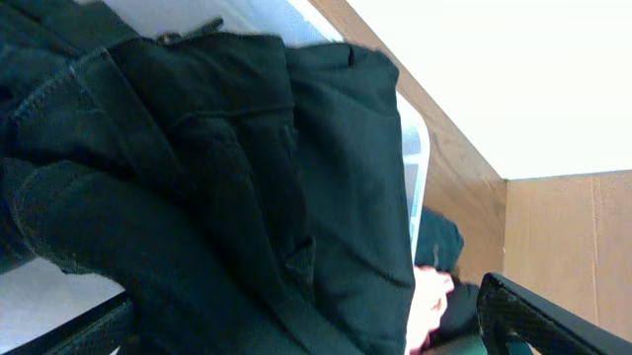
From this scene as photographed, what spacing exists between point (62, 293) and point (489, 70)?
0.583 meters

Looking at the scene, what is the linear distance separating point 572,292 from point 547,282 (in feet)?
0.145

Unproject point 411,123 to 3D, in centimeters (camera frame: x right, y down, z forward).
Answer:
(7.6, -4.4, 26.0)

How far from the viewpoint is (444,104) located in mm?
601

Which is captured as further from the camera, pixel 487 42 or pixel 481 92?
pixel 481 92

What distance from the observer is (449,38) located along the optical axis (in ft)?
1.530

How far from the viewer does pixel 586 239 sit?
2.221 feet

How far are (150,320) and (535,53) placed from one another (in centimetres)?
56.1

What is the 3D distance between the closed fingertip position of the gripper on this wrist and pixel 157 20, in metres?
0.257

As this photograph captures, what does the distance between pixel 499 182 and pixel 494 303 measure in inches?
31.85

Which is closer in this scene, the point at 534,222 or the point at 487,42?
the point at 487,42

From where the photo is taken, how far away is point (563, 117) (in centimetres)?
57.1

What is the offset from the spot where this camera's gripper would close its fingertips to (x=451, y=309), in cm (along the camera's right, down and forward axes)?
(19.2, 15.3, 36.0)

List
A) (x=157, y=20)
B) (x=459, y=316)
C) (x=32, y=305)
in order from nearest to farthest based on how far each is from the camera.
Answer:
(x=32, y=305), (x=157, y=20), (x=459, y=316)

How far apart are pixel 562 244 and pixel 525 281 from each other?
0.374ft

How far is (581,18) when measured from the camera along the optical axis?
396 mm

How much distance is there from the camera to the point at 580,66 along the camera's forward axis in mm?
462

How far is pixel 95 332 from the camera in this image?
0.068m

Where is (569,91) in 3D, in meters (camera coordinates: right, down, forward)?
(0.404, -0.141, 0.510)

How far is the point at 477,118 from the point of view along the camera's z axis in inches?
24.55

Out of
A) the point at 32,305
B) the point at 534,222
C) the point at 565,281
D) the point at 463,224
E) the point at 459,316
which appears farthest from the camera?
the point at 534,222

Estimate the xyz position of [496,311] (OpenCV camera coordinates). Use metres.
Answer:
(0.045, 0.034, 0.080)

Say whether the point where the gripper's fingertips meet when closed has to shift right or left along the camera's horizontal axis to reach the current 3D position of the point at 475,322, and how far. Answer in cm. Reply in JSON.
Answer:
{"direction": "right", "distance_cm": 23.1}

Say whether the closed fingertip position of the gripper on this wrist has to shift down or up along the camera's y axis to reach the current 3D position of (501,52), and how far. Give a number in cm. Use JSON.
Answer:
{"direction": "up", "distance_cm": 21.9}

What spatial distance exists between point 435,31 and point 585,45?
0.646 ft

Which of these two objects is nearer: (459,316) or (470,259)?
(459,316)

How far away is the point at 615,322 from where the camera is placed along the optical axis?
0.599 metres
